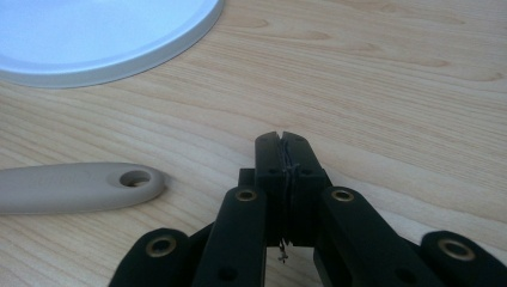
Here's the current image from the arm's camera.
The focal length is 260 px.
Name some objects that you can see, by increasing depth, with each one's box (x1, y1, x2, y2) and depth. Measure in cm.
- beige utensil handle: [0, 163, 165, 214], 11.5 cm
- white plastic lid: [0, 0, 224, 87], 18.5 cm

